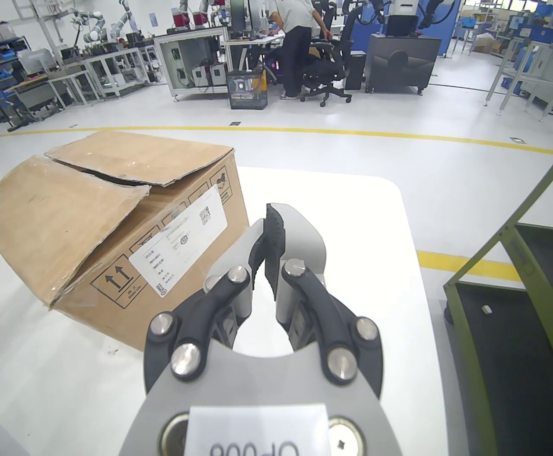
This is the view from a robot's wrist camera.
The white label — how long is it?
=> 12.0 cm
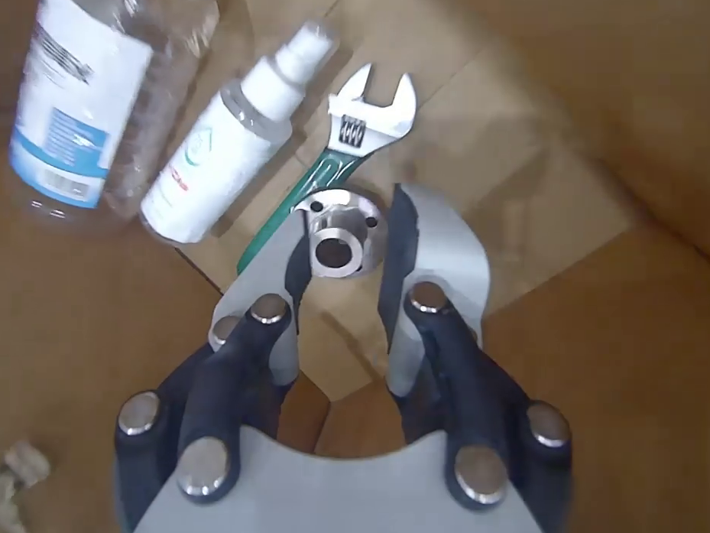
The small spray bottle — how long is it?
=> 13.5 cm
